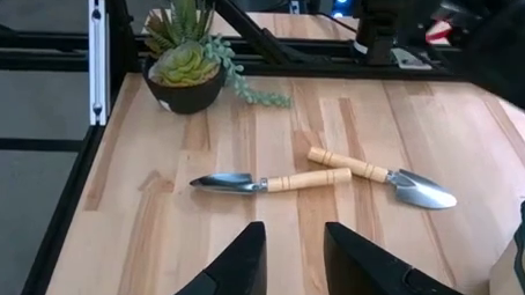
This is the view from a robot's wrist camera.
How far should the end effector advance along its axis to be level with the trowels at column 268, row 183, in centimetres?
28.3
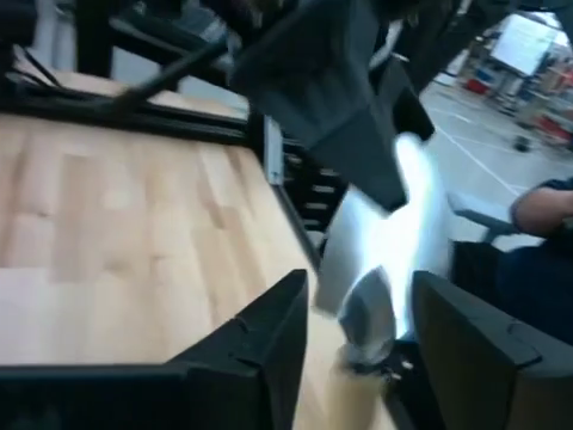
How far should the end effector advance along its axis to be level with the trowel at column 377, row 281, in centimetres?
4.3
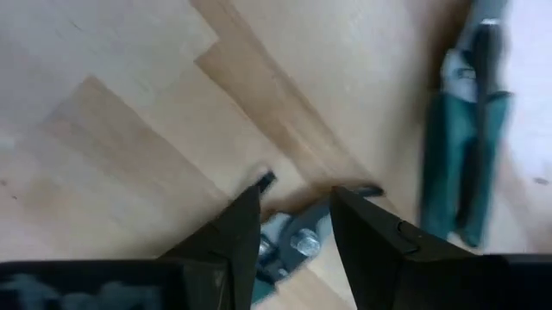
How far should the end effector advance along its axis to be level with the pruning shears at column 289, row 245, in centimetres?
2.1
